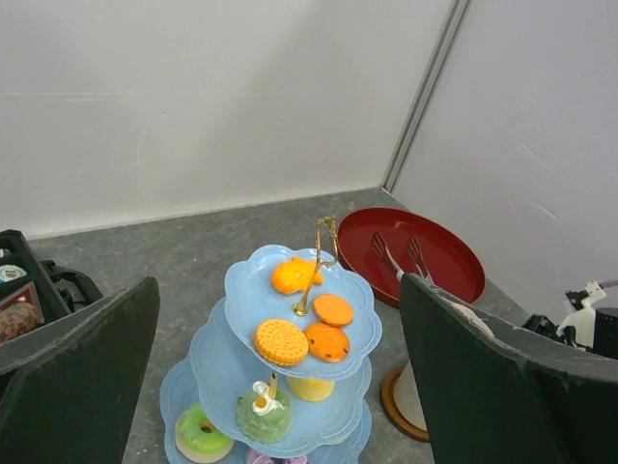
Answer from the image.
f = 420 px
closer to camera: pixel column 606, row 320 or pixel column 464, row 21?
pixel column 606, row 320

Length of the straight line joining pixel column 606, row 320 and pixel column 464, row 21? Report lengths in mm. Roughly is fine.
around 660 mm

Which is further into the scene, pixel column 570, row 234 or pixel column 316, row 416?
pixel column 570, row 234

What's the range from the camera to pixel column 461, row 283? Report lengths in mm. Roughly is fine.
around 836 mm

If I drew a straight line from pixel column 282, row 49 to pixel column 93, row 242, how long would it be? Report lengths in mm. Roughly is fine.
around 470 mm

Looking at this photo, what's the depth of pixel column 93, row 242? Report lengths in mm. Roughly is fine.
around 691 mm

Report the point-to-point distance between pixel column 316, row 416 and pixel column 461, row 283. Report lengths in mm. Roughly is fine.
around 502 mm

